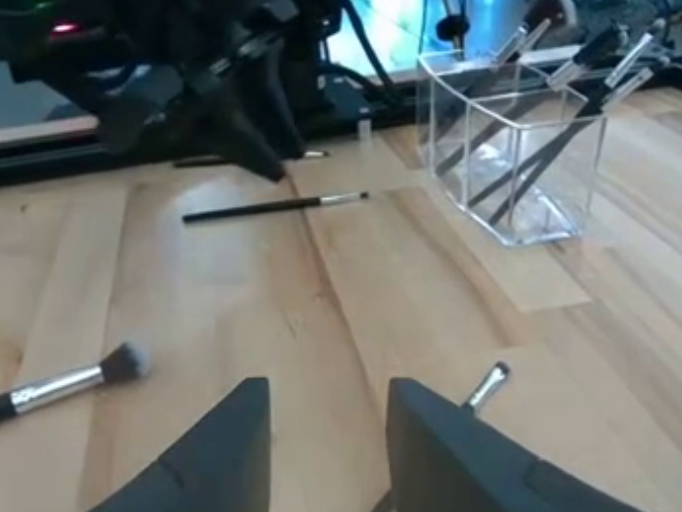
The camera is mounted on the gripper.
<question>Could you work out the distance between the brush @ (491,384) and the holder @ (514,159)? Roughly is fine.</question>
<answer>About 16 cm, straight-line.</answer>
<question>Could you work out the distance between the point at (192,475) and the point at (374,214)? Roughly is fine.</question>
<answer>About 41 cm, straight-line.</answer>
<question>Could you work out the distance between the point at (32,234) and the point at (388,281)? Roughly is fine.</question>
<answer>About 28 cm, straight-line.</answer>
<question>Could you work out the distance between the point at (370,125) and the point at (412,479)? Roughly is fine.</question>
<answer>About 53 cm, straight-line.</answer>
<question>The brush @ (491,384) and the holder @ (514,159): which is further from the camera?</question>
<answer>The more distant is the holder.</answer>
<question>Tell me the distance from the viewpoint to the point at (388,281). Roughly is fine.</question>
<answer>Its depth is about 39 cm.</answer>
